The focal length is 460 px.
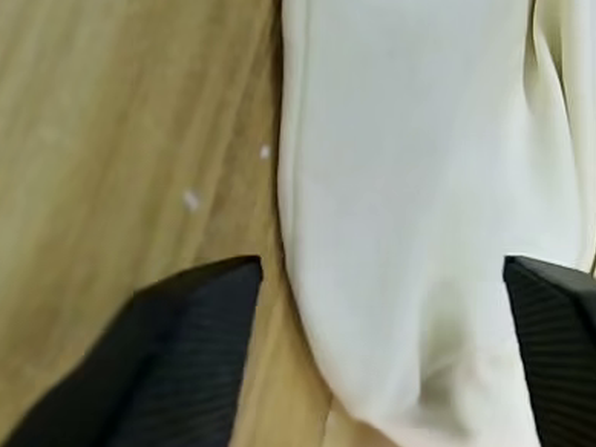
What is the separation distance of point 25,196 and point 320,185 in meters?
0.057

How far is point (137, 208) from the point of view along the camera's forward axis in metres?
0.098

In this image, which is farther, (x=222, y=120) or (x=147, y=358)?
(x=222, y=120)

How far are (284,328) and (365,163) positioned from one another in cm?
4.6

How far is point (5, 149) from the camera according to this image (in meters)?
0.086

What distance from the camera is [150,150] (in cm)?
9.9

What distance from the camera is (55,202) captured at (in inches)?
3.55

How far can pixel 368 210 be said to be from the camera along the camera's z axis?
111 mm

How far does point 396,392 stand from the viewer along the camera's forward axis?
0.120 m

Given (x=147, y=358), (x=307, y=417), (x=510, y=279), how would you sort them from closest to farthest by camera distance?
1. (x=147, y=358)
2. (x=510, y=279)
3. (x=307, y=417)

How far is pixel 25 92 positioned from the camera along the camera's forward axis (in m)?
0.088

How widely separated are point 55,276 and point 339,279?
58 millimetres

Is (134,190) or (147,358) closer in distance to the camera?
(147,358)

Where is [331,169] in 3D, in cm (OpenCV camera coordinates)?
(0.8, -1.2, 10.7)

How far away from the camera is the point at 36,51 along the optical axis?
0.089 meters

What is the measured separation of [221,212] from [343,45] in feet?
0.158

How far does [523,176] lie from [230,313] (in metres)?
0.110

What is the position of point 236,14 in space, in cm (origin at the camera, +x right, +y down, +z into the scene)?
(-1.4, -4.9, 11.1)

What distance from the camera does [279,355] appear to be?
11.7cm

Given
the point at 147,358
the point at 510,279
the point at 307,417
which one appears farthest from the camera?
the point at 307,417

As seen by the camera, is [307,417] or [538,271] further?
[307,417]

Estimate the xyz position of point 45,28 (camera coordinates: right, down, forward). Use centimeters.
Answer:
(-4.6, -3.5, 9.0)
